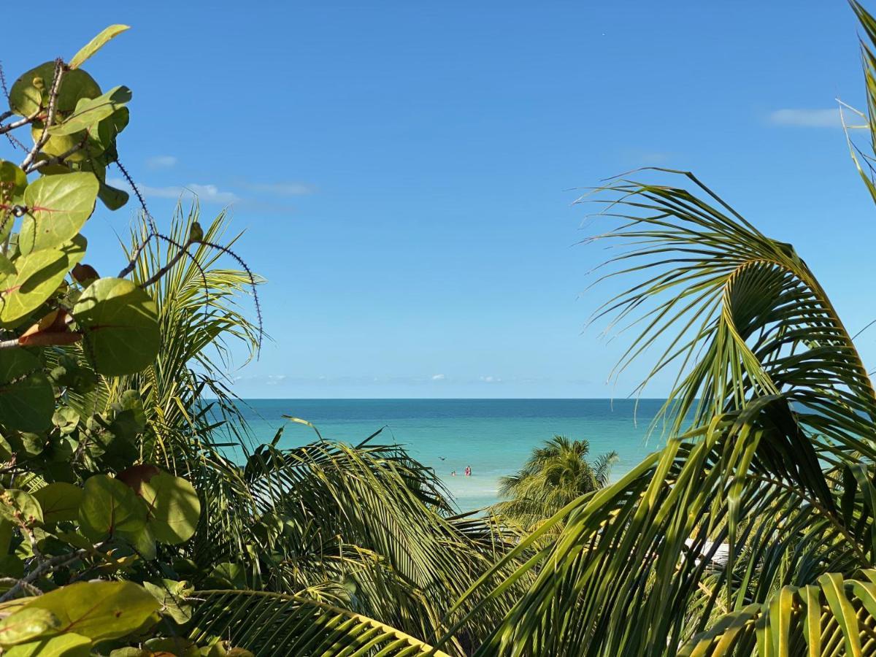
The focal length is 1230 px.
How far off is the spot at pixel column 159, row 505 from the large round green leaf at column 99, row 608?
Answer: 0.5 ft
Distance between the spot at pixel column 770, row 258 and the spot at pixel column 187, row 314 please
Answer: 3.0 ft
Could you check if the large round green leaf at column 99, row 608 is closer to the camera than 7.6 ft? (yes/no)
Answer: yes
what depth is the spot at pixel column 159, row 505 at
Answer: 5.1 ft
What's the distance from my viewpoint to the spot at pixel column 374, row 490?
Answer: 6.3 ft
